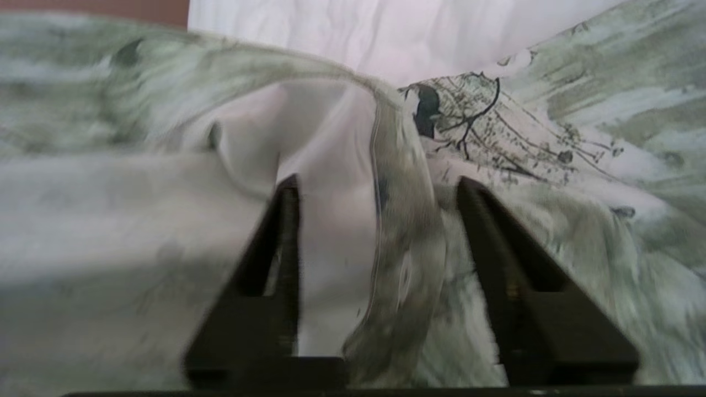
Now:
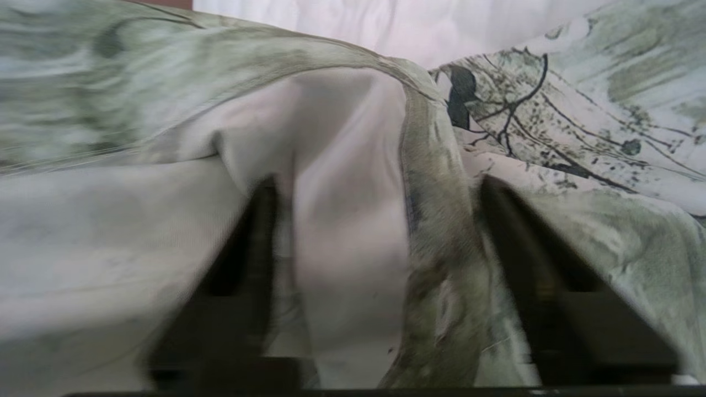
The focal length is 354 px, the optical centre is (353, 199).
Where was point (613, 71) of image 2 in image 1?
[551, 95]
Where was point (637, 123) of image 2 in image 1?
[570, 138]
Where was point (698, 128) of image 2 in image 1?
[615, 143]
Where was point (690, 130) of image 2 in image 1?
[609, 144]
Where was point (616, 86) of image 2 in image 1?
[554, 107]
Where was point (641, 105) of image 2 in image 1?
[573, 123]
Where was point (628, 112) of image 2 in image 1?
[563, 128]
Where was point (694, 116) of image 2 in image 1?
[611, 133]
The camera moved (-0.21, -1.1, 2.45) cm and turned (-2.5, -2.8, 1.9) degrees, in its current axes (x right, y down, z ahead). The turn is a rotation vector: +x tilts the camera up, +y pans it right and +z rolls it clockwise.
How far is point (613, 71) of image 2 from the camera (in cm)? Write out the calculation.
In image 1: (551, 95)
Lens distortion: small
Corrected for the turn = (551, 95) rotated by (2.5, 2.8, -1.9) degrees = (573, 68)
Disparity in x = 573 - 613 = -40 px
Pixels from centre = 573 - 353 = 220 px
Depth = (focal length × move right - pixels from centre × move ahead) / disparity = (354 × (-0.21) - 220 × 2.45) / (-40) = (-74.34 - 539) / (-40) = -613.34 / (-40) = 15.3 cm
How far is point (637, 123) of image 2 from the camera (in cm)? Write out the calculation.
In image 1: (570, 138)
Lens distortion: small
Corrected for the turn = (570, 138) rotated by (2.5, 2.8, -1.9) degrees = (594, 112)
Disparity in x = 594 - 637 = -43 px
Pixels from centre = 594 - 353 = 241 px
Depth = (focal length × move right - pixels from centre × move ahead) / disparity = (354 × (-0.21) - 241 × 2.45) / (-43) = (-74.34 - 590.45) / (-43) = -664.79 / (-43) = 15.5 cm
